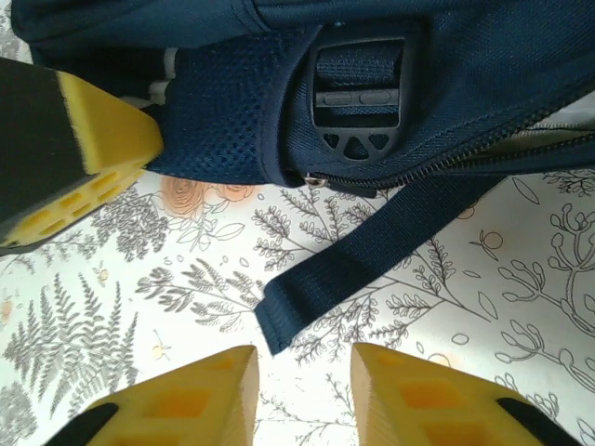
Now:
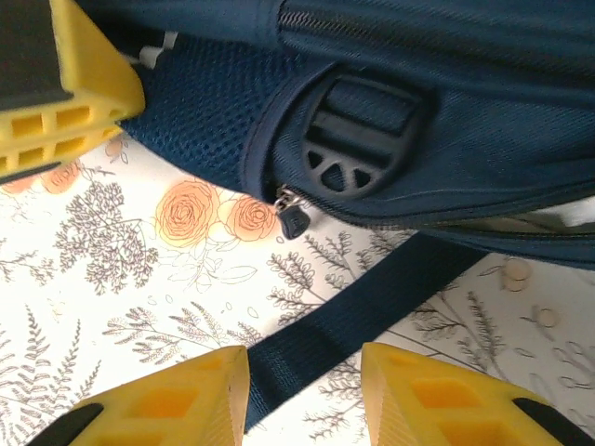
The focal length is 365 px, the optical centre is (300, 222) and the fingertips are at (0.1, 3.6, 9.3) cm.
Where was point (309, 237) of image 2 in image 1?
[284, 191]
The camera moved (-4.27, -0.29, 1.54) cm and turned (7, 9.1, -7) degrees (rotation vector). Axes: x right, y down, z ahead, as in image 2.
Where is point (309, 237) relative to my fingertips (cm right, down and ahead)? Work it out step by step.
Same point in image 1: (284, 191)
Lens distortion: small
Without the rotation = (284, 191) rotated by (-7, -9.1, 7) degrees = (226, 230)
Disparity in x = 226 - 309 = -83 px
Pixels from centre = 226 - 300 = -74 px
Depth = (focal length * move right - pixels from centre * move ahead) / disparity = (365 * (-4.27) - (-74) * 1.54) / (-83) = (-1558.55 - (-113.96)) / (-83) = -1444.59 / (-83) = 17.4 cm
Right of the camera = (x - centre x) * depth / focal length = (309 - 300) * 17.4 / 365 = 0.4 cm
Down from the camera = (y - centre y) * depth / focal length = (237 - 222) * 17.4 / 365 = 0.7 cm
From the fingertips = (right, down, depth) - fingertips = (0.4, 0.7, 17.4) - (0.1, 3.6, 9.3) = (0.3, -2.9, 8.1) cm
Between the fingers? no
